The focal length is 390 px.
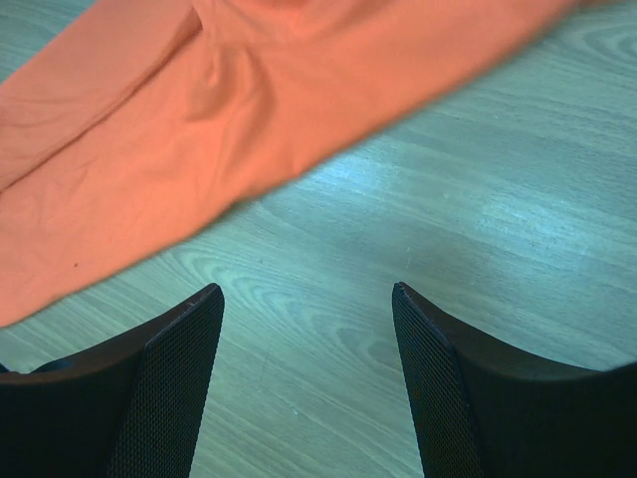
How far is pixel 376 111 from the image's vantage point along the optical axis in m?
0.253

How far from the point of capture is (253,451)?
11.25 inches

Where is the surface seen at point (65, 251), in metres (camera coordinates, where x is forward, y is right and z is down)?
(0.354, -0.235, 0.010)

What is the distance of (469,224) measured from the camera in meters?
0.235

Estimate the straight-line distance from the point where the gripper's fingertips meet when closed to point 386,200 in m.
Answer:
0.123

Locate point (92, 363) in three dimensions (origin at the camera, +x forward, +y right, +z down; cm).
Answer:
(7.6, -4.5, 2.4)

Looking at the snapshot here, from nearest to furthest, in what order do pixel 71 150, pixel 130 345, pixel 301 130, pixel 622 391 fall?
1. pixel 622 391
2. pixel 130 345
3. pixel 301 130
4. pixel 71 150

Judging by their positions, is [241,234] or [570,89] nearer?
[570,89]

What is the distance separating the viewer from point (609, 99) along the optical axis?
0.211m

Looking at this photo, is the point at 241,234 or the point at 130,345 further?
the point at 241,234

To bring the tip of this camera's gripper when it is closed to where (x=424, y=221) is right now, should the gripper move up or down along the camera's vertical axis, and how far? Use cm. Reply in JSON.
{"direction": "up", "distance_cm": 3.2}

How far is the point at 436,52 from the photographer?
23.9cm

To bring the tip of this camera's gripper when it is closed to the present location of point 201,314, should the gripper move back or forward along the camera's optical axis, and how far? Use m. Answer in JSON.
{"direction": "back", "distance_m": 0.027}

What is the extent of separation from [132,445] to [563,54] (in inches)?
10.56

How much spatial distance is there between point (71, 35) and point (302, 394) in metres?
0.375

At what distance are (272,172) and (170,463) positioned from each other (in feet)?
0.692

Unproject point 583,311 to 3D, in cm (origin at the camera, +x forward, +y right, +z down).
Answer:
(21.4, 14.5, 3.9)

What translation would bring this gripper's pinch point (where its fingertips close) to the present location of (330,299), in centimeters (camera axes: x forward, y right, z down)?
(11.7, 1.3, 2.0)

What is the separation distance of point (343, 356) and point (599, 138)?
198 millimetres

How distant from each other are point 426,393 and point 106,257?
0.319 metres

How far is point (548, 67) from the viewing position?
8.69 inches

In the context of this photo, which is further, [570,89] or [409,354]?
[570,89]

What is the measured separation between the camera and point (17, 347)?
1.250ft

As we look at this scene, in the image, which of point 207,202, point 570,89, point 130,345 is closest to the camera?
point 130,345

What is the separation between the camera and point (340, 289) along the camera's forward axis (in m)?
0.263

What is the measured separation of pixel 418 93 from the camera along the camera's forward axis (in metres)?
0.242

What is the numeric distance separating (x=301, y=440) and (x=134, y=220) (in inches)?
8.58
